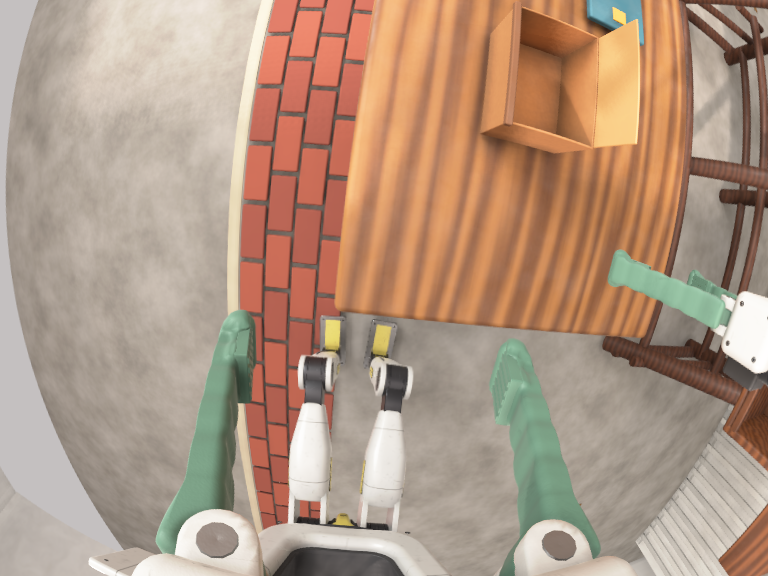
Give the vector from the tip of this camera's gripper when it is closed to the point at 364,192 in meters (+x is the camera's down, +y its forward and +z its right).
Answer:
(-0.161, 0.270, -0.023)

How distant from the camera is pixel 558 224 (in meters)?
0.465

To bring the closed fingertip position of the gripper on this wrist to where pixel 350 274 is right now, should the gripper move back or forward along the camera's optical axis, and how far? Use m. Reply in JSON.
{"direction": "forward", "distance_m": 0.302}

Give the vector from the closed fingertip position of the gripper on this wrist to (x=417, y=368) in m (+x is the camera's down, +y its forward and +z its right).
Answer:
(0.317, 1.286, 0.149)

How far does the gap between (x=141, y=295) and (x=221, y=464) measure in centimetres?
164.0

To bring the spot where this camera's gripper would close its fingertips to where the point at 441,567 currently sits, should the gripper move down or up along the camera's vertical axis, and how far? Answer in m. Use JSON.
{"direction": "down", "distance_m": 0.461}

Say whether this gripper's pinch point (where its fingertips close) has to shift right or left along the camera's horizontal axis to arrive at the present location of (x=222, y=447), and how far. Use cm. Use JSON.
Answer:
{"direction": "left", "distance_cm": 4.2}

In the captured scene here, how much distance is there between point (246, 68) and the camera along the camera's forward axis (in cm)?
106.0

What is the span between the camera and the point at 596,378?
1541 mm

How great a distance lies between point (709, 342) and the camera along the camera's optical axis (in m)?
1.303

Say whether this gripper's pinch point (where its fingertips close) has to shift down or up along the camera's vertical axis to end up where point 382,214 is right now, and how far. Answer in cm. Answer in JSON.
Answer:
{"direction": "up", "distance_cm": 13.3}

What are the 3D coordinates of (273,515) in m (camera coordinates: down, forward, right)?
(1.422, 1.736, -0.691)

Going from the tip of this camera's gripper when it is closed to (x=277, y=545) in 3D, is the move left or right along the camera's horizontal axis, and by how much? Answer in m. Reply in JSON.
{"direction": "left", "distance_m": 0.194}

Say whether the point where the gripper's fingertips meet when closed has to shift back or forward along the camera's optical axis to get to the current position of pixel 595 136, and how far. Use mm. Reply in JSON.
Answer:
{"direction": "forward", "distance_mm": 156}

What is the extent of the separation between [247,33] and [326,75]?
40.3 centimetres

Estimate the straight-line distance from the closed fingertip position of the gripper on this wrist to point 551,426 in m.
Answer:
0.093

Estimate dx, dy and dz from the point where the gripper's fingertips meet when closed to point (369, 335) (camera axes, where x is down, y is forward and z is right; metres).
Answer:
(0.159, 1.204, -0.055)

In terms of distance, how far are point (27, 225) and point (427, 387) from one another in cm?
237.6

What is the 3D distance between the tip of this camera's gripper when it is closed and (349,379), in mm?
1349

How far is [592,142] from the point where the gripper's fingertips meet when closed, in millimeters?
368
